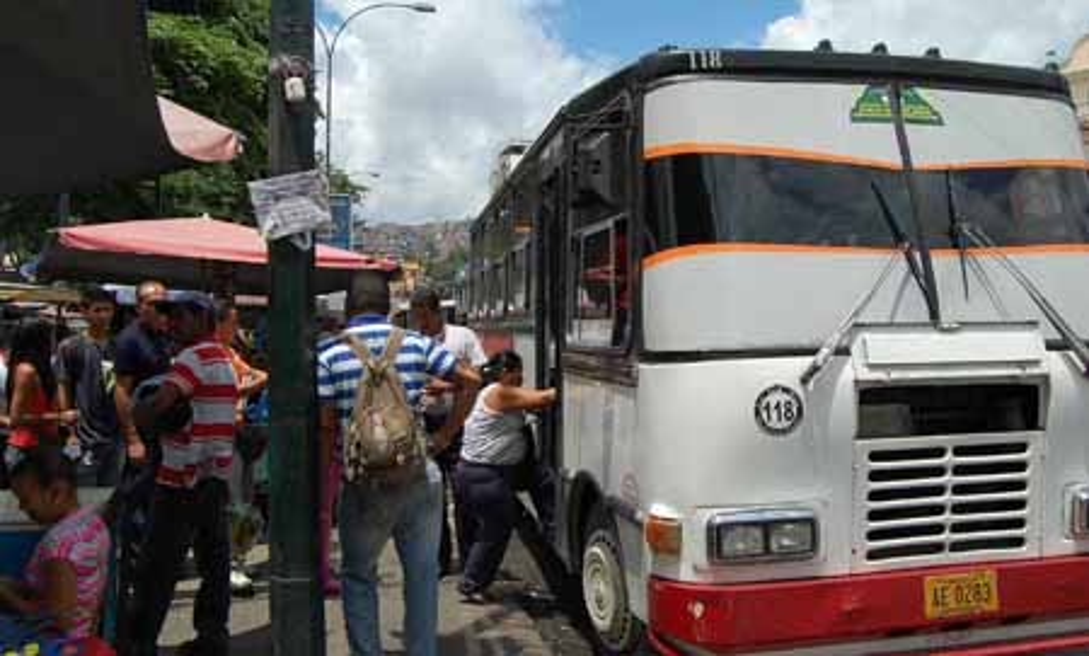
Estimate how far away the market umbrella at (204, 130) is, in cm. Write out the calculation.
Edge pixels: (159, 111), (242, 150)
Physical size ≈ 38.9 cm
Apparent size = √((242 − 159)² + (150 − 111)²) = 92 px
Focal length ≈ 1130 px
Distance from the camera = focal length × physical size / apparent size = 1130 × 38.9 / 92 = 477.8 cm
